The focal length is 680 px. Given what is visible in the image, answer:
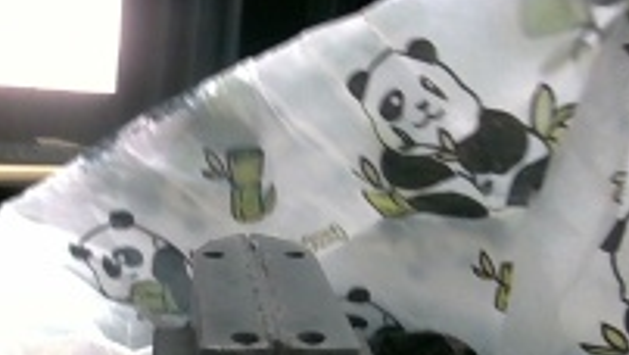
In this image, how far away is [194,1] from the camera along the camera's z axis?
7.832 feet

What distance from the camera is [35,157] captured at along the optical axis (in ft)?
5.029

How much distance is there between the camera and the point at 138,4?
2.225 m

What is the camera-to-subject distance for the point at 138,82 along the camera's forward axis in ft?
7.403

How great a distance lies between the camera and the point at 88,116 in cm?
209.0

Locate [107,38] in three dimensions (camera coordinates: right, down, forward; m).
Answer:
(-0.549, -0.369, 1.775)

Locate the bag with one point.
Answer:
[518,194]

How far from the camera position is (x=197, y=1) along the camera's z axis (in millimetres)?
2395

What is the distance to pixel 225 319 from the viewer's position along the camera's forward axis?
0.088m

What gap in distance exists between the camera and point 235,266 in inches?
4.48
